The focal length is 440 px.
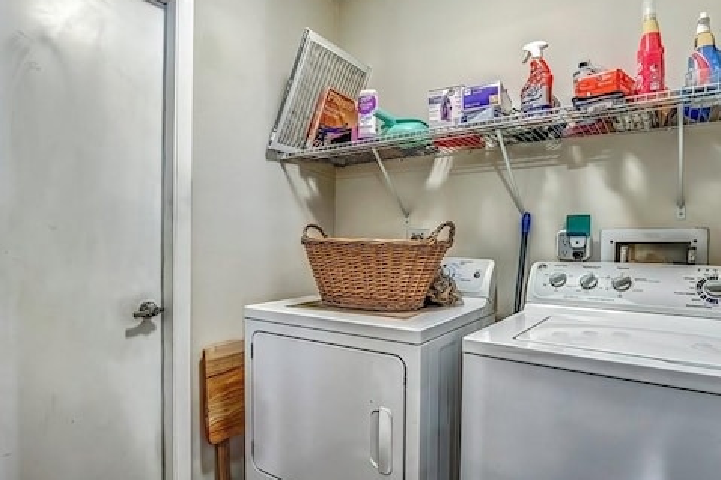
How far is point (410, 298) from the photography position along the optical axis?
4.78 feet

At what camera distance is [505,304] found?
1.89 metres

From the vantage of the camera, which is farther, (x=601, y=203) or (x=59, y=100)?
(x=601, y=203)

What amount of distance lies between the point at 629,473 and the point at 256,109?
1.79m

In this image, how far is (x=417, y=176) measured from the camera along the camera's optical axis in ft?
7.06

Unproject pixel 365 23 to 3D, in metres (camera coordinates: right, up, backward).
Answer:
(0.02, 1.16, -2.34)

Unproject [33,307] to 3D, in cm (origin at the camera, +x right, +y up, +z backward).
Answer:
(-101, -21, -132)

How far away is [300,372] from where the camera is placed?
56.5 inches

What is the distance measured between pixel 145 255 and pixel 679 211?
6.26 ft

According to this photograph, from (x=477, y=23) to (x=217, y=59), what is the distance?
1.16 m

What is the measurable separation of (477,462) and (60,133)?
1.56 m

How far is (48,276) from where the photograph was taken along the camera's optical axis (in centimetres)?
135

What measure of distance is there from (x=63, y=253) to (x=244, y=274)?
0.70 metres

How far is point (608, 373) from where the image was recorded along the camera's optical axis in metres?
0.98

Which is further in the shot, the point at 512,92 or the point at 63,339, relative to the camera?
the point at 512,92

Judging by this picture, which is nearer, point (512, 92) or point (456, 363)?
point (456, 363)

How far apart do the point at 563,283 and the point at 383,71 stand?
53.6 inches

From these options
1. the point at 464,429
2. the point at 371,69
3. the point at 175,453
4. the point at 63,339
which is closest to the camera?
the point at 464,429

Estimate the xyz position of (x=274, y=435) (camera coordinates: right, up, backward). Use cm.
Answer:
(-29, -66, -150)

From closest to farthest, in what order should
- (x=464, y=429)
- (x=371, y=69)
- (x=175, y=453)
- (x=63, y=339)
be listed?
(x=464, y=429)
(x=63, y=339)
(x=175, y=453)
(x=371, y=69)

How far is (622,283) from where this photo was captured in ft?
4.95

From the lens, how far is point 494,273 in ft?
6.10

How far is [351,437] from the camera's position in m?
1.33
